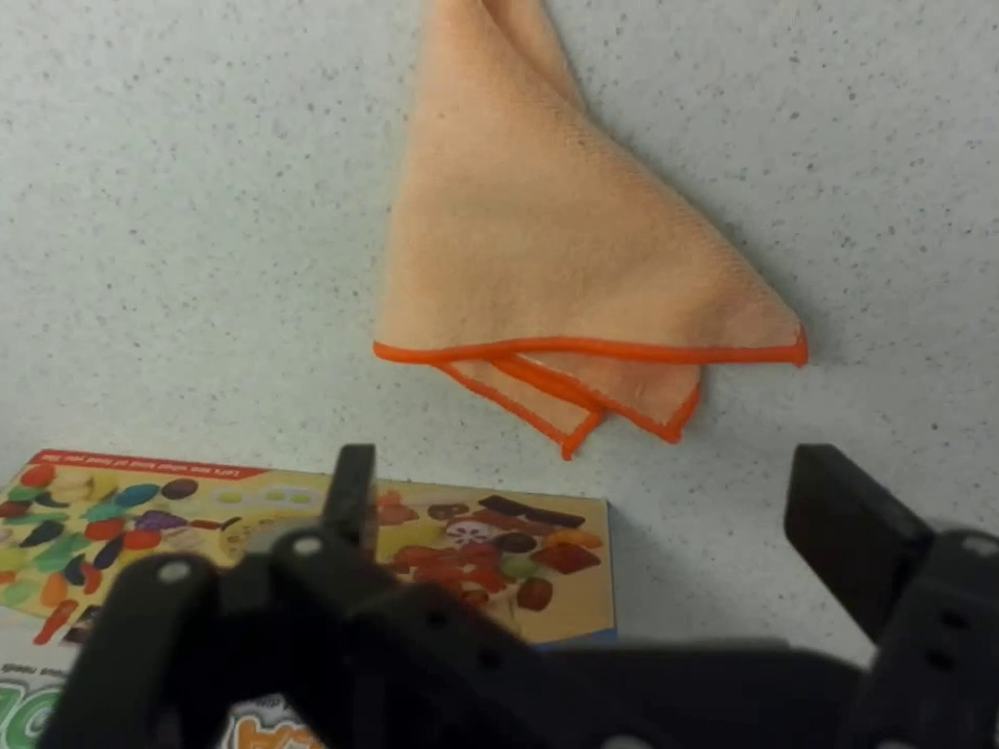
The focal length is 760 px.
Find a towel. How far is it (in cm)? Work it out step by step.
Location: (571, 289)
Edge pixels: (410, 119), (672, 441)
Apparent span = √((672 − 410)² + (441 − 119)²) = 415 px
Actual span ≈ 15.7 cm
Depth = focal length × actual span ÷ apparent span = 760 × 15.7 ÷ 415 = 28.8 cm
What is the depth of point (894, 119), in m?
0.245
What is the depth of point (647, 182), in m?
0.254
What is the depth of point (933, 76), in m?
0.237
